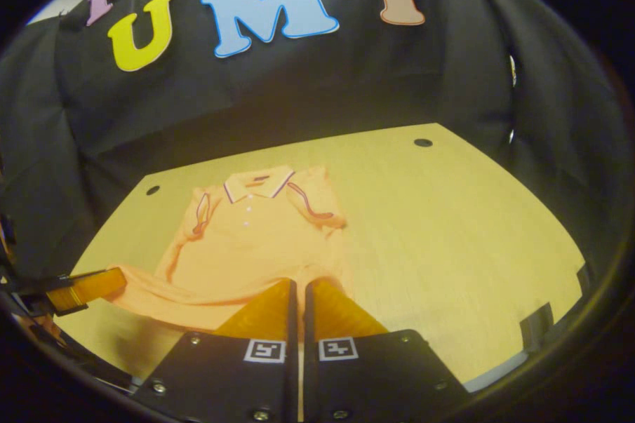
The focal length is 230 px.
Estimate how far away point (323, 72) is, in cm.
54.5
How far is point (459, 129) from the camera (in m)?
0.599
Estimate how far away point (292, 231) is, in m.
0.375
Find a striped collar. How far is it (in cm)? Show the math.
Position in the image: (261, 182)
Edge pixels: (225, 190), (288, 179)
Size in the image = sqrt((288 - 225)^2 + (190 - 179)^2) = 64 px
True size ≈ 15.6 cm
Distance = focal length * true size / size in the image = 230 * 15.6 / 64 = 56.1 cm
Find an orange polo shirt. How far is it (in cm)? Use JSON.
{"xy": [258, 235], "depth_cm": 38.1}
